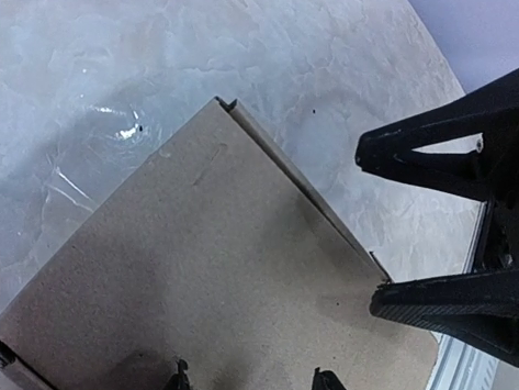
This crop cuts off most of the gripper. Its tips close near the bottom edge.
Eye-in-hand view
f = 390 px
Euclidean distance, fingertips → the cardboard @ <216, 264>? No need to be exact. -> Around 38 millimeters.
